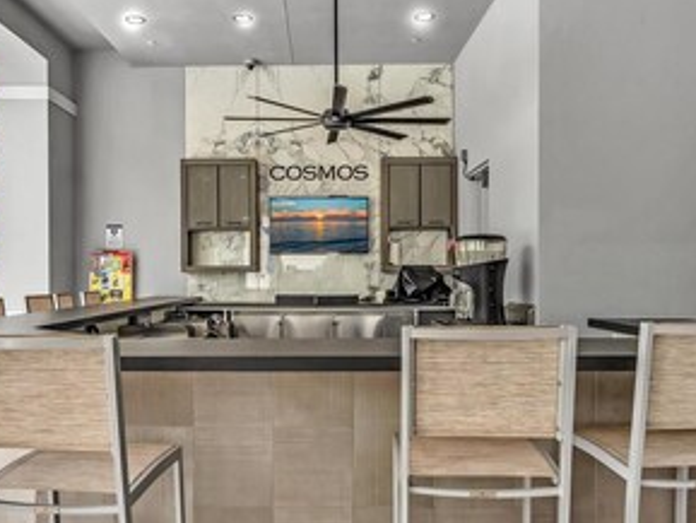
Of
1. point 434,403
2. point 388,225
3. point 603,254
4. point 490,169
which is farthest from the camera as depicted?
point 388,225

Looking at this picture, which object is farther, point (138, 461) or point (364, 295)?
point (364, 295)

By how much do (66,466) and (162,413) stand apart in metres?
0.40

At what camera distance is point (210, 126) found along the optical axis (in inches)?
272

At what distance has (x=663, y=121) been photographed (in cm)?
431

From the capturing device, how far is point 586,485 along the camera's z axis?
7.06 ft

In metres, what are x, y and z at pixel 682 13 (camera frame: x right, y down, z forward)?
(2.08, -1.54, 4.34)

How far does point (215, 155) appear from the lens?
6895mm

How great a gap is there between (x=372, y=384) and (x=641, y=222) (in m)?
2.89

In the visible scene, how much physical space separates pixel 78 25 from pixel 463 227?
423 centimetres

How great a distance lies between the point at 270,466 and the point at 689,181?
11.4 feet

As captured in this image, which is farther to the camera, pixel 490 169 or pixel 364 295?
pixel 364 295

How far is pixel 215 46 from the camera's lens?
6.33 meters

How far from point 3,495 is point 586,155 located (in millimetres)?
3693

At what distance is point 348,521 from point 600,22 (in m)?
3.55

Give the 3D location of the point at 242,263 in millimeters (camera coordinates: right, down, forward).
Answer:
(-1128, 39, 6878)

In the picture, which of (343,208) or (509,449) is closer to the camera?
(509,449)

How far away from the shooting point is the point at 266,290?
6.99 metres

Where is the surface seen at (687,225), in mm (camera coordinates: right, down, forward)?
(2126, -216, 4301)

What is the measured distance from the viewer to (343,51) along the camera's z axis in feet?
21.6

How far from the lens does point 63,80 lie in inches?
261

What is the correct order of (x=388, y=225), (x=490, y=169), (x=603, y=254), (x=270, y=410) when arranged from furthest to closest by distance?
1. (x=388, y=225)
2. (x=490, y=169)
3. (x=603, y=254)
4. (x=270, y=410)

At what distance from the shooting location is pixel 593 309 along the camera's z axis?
425 cm
